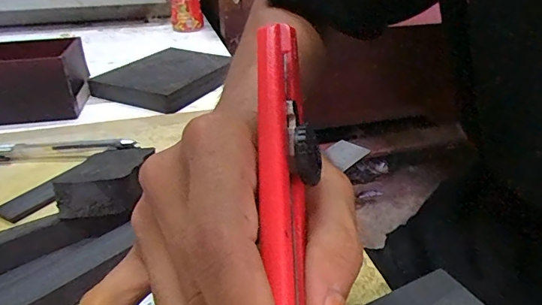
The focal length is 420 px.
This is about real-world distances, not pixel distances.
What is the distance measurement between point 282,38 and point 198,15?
64.6cm

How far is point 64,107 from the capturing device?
48.5cm

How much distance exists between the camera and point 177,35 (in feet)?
2.537

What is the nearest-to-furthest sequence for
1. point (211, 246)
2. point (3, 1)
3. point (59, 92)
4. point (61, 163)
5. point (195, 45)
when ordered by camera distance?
1. point (211, 246)
2. point (61, 163)
3. point (59, 92)
4. point (195, 45)
5. point (3, 1)

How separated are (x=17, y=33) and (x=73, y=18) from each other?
0.503 ft

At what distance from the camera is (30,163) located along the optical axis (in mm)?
355

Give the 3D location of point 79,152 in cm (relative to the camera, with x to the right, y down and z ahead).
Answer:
(-15.8, 0.0, 35.0)

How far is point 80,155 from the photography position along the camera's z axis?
0.351 metres

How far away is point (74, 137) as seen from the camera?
0.400 metres

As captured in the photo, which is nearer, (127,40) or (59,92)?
(59,92)

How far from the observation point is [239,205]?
123mm

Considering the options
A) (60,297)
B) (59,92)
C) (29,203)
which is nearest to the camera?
(60,297)

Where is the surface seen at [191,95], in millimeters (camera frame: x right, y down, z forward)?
(-87, -62, 459)

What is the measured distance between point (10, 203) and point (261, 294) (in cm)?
25.2

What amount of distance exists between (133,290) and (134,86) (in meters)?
0.349

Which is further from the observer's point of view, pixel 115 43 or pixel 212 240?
pixel 115 43

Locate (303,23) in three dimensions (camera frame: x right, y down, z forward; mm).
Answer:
(25, -101, 331)

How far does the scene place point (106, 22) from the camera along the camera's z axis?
898 mm

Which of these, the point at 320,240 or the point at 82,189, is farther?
the point at 82,189

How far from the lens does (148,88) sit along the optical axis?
459 millimetres

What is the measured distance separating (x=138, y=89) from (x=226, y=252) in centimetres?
38.5

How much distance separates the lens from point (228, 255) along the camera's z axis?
112mm

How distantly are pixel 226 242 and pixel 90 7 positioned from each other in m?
0.888
